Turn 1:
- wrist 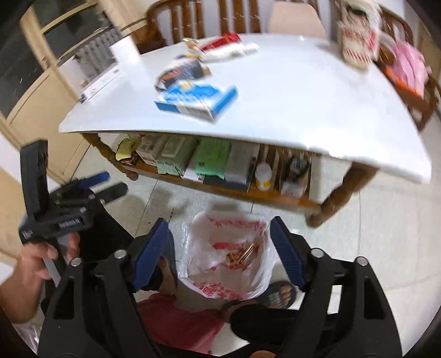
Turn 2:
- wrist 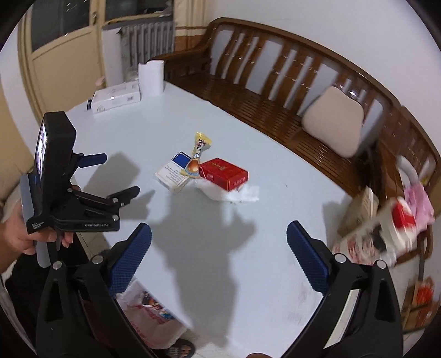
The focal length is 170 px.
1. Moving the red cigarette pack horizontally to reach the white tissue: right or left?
left
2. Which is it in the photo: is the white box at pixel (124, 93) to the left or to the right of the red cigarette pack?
left
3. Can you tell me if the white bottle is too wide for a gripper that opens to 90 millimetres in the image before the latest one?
No.
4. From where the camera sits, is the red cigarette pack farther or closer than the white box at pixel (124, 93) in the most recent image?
closer
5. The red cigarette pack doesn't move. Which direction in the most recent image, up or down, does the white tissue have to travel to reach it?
down
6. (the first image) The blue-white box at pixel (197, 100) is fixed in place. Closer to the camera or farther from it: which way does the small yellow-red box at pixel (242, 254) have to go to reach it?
closer
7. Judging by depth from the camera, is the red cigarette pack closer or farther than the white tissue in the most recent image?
closer
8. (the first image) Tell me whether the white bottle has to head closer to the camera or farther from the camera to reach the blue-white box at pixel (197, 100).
closer
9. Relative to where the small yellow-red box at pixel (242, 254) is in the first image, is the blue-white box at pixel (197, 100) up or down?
up
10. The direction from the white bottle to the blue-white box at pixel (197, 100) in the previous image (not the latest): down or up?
up
